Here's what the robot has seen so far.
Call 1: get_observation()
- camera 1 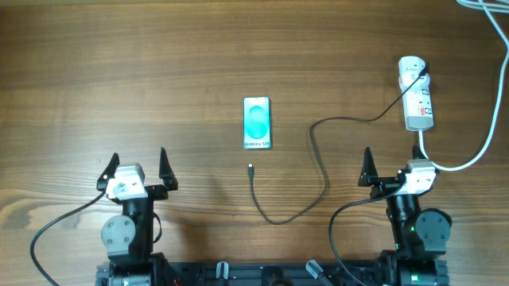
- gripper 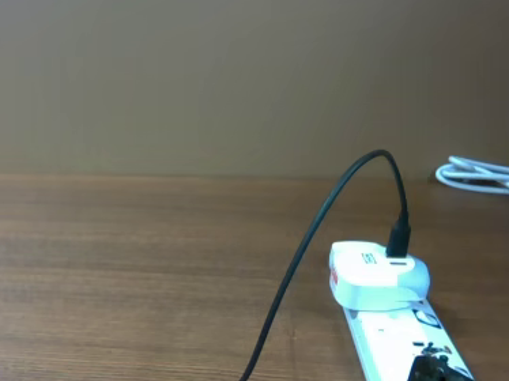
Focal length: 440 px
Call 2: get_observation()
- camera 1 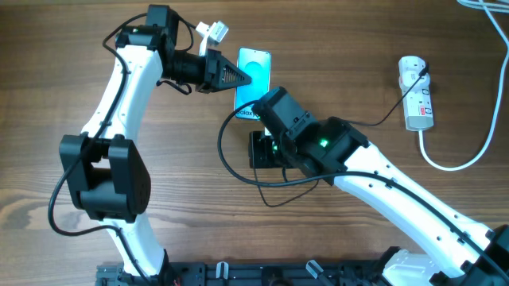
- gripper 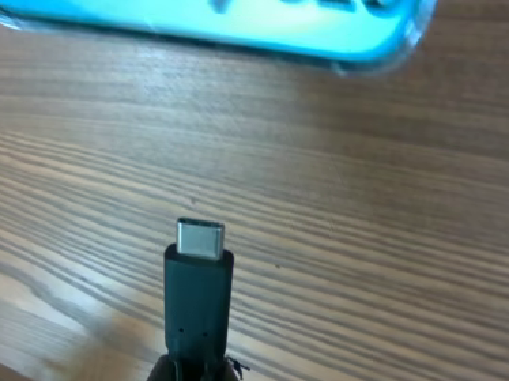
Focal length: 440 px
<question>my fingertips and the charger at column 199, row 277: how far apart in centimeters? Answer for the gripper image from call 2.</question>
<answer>2.6 cm</answer>
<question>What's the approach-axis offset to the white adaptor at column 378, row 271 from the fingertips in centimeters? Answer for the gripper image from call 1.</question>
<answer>21.1 cm</answer>
